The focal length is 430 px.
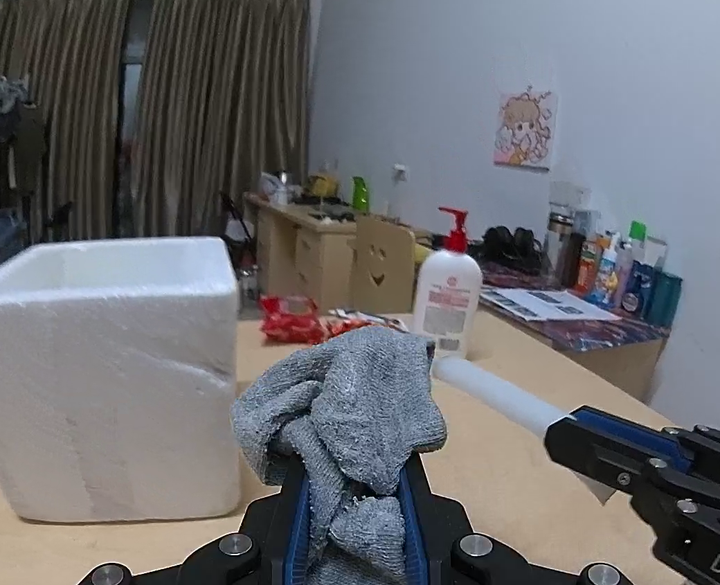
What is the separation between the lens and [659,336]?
0.865 metres

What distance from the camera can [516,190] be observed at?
151.4 cm

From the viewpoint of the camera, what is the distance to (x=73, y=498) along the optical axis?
0.665 feet

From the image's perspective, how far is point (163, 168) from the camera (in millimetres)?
3156

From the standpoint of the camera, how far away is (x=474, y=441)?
0.379m

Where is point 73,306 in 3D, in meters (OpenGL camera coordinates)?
(-0.142, -0.002, -0.178)

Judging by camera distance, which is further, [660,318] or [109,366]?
[660,318]

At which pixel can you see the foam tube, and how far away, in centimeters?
(488, 388), 19.1 centimeters

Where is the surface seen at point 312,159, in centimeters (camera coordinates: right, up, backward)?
(-39.8, 114.8, -352.6)

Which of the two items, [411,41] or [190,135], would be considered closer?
[411,41]

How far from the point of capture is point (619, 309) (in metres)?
1.014

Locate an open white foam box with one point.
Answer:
(101, 377)

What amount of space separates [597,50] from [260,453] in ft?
5.091

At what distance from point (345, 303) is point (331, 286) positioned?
4.22 inches

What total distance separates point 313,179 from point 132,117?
69.04 inches

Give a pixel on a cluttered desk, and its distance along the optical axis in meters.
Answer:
(578,315), 0.882 meters

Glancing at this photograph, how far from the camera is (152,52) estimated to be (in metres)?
2.834

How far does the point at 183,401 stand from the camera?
0.705 ft

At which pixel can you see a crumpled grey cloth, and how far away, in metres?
(343, 419), 0.105 metres

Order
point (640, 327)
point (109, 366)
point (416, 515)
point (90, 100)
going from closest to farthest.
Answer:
point (416, 515) < point (109, 366) < point (640, 327) < point (90, 100)

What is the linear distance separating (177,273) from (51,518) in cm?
22.0
